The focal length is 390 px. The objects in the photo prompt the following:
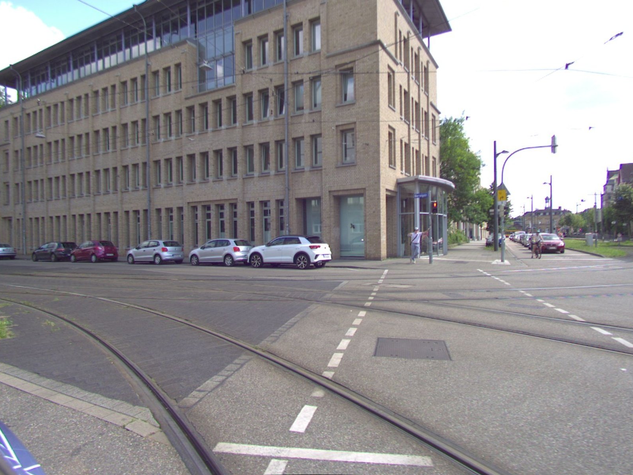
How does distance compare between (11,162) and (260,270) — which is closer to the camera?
(260,270)

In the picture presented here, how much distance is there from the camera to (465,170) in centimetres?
3284

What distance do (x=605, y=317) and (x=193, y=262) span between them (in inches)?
729

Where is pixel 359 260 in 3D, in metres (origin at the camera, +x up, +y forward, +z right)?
(-1.21, 21.30, 2.31)

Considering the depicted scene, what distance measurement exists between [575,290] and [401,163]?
15.6 m

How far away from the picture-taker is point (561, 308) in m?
7.45

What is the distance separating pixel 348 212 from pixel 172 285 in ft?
41.0

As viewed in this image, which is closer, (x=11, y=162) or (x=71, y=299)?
(x=71, y=299)

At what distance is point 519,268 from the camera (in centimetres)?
1681

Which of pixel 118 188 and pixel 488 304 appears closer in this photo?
pixel 488 304

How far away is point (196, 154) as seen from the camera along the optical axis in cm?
2715

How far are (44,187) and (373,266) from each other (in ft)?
114

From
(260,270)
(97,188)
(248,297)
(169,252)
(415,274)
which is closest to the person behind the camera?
(248,297)

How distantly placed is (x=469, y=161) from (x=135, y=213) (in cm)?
2722

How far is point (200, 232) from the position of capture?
27.2m

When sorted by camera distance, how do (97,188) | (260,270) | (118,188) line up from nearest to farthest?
(260,270), (118,188), (97,188)

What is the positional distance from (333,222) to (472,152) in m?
19.0

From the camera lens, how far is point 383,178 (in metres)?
20.9

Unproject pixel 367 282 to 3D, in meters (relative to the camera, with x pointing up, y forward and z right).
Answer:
(-1.36, 12.29, 1.58)

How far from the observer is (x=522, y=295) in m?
9.36

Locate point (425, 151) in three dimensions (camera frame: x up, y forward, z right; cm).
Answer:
(621, 2942, 813)

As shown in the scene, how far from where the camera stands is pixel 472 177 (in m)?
33.2

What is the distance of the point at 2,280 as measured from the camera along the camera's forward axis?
14.9m
